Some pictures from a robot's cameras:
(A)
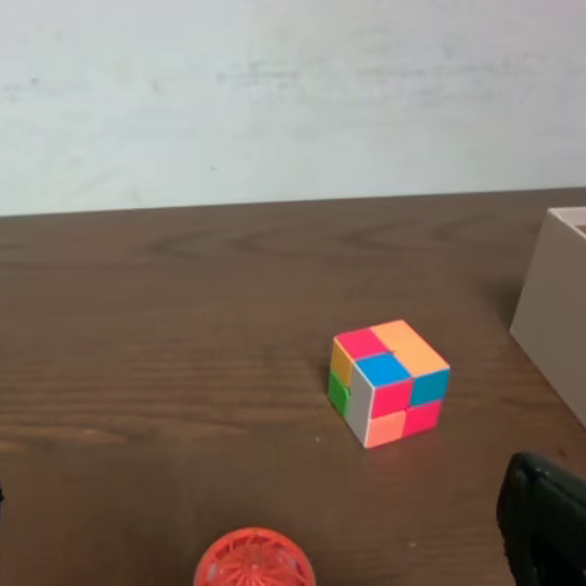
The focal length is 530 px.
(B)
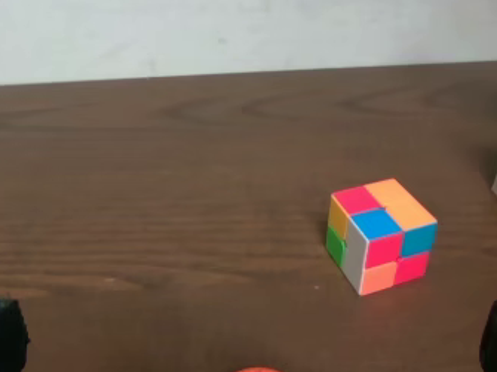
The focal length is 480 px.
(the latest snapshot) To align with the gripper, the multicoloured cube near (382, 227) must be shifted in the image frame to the left.
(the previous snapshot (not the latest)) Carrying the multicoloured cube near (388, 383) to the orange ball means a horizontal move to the left in the frame.
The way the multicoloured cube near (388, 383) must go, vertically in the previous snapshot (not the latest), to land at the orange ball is down.
